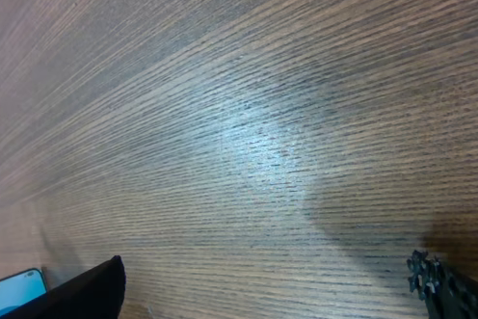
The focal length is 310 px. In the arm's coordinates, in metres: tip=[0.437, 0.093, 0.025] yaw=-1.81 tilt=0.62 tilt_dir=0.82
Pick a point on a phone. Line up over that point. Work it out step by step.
Phone: at (1, 296)
Going straight down, the gripper lands at: (325, 236)
Error right in the picture ≈ -0.279 m
Error up in the picture ≈ -0.102 m
Picture right, in the arm's axes = (cos(yaw), sin(yaw)) = (cos(-1.81), sin(-1.81)) = (-0.237, -0.972)
Picture up, in the arm's axes = (-sin(yaw), cos(yaw)) = (0.972, -0.237)
Move = error right * picture right + error up * picture up = -0.279 * (-0.237, -0.972) + (-0.102) * (0.972, -0.237) = (-0.033, 0.295) m
Target = tip + move = (0.437, 0.093) + (-0.033, 0.295) = (0.404, 0.388) m
Length of the move = sqrt((-0.033)^2 + 0.295^2) = 0.297 m
Lined up before moving (within 0.02 m)? 0.297 >= 0.02, so no
